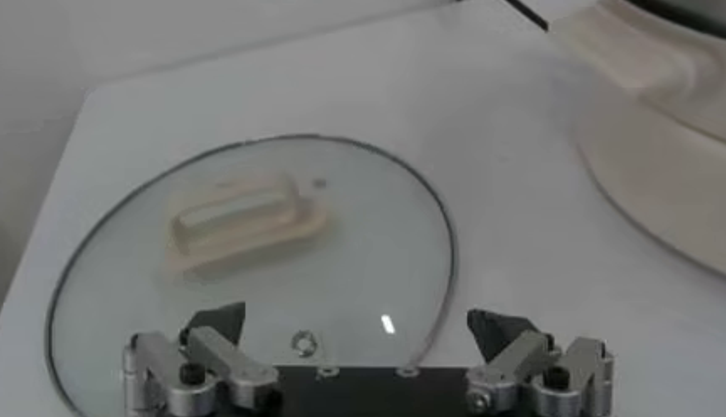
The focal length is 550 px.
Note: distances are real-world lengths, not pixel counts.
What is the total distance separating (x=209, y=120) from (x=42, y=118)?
258mm

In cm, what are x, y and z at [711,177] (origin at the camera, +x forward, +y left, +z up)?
(29.9, -18.2, 1.7)

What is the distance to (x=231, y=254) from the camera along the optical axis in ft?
1.148

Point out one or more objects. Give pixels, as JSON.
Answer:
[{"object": "glass lid", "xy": [126, 293]}]

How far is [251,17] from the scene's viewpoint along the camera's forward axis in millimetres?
622

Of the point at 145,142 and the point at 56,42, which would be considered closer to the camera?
the point at 145,142

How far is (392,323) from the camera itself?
33.3 cm

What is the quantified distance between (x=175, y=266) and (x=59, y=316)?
9.6cm

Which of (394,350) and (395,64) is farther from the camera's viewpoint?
(395,64)

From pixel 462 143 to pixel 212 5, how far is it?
33.9cm

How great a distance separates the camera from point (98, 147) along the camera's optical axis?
52.4cm

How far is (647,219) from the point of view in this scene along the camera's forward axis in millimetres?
352

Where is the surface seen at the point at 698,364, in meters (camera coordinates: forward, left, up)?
(0.298, -0.173, -0.080)

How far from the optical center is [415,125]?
486 millimetres

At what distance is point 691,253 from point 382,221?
18.9cm

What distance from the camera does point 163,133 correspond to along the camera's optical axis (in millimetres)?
526

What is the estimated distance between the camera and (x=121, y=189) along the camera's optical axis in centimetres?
47.0

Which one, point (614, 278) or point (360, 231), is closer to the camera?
point (614, 278)
